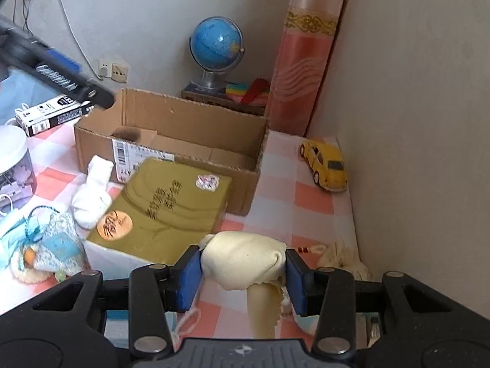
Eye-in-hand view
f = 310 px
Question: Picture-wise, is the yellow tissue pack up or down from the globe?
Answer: down

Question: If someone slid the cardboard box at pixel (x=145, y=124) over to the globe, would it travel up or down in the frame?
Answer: up

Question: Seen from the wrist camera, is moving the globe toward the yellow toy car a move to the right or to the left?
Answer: right

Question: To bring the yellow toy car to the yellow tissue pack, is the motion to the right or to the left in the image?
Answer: left

